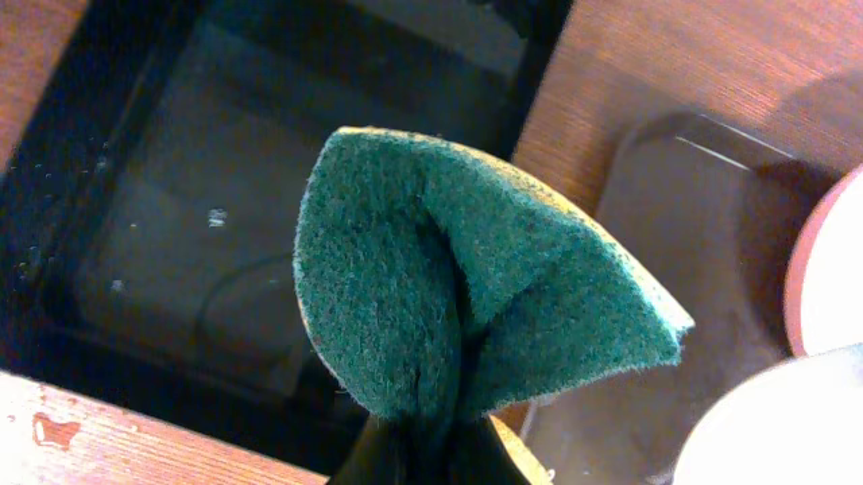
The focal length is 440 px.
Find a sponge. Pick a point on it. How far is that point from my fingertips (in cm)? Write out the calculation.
Where the fingertips would meet: at (428, 398), depth ≈ 9.5 cm
Sponge: at (480, 303), depth ≈ 7.7 cm
Ahead = object depth − fingertip depth = 7.7 − 9.5 = -1.8 cm
Right of the fingertips ≈ 0.9 cm
Down from the fingertips ≈ -2.3 cm
Total distance = √(ahead² + right² + down²) = √((-1.8)² + 0.9² + (-2.3)²) = 3.1 cm
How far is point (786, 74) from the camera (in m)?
0.278
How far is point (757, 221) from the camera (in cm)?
27.2
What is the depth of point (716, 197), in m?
0.267
